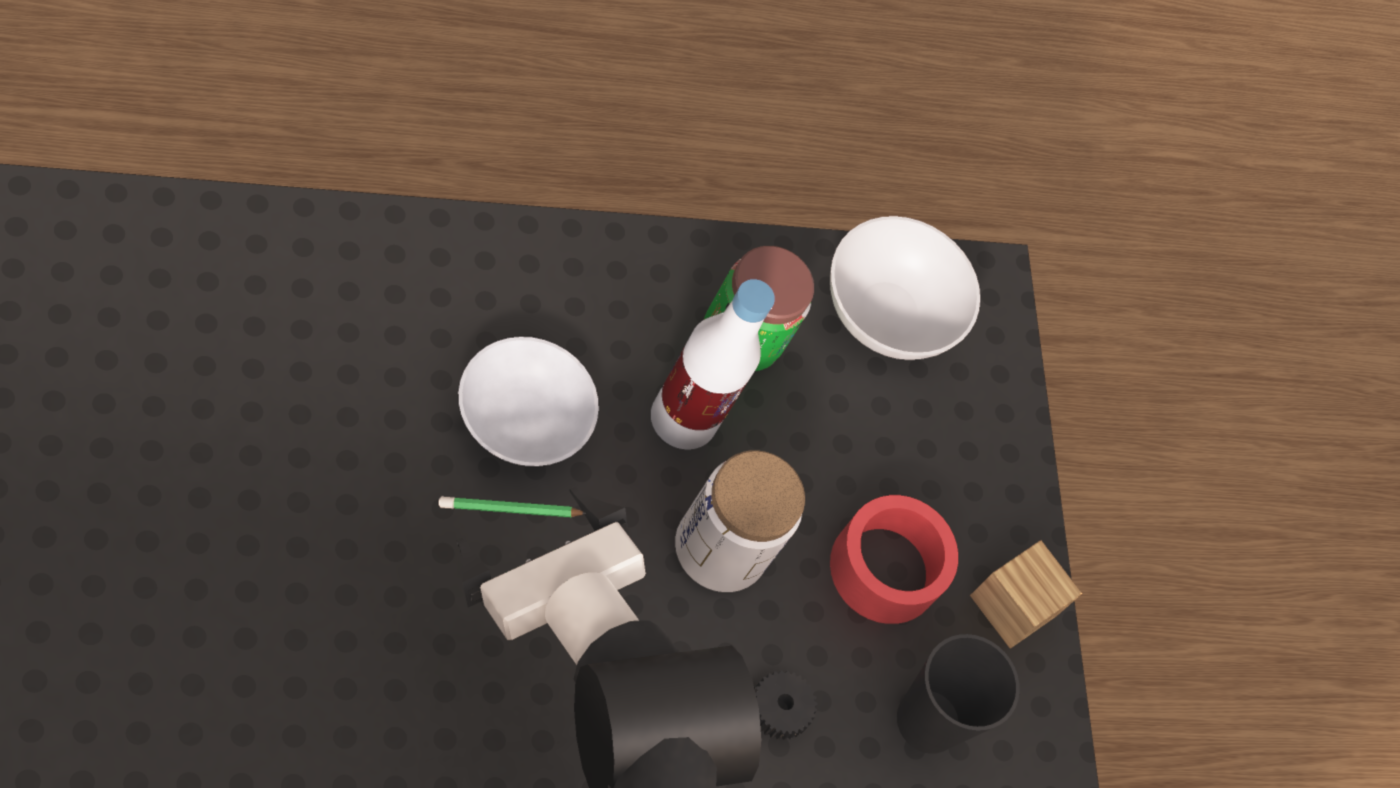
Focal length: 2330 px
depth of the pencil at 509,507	6.0ft.
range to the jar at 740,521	6.1ft.
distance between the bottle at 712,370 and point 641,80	3.7ft.
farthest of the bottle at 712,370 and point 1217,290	Point 1217,290.
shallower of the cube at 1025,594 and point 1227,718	The cube at 1025,594.
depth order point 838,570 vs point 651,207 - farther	Point 651,207.
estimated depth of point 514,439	6.5ft.
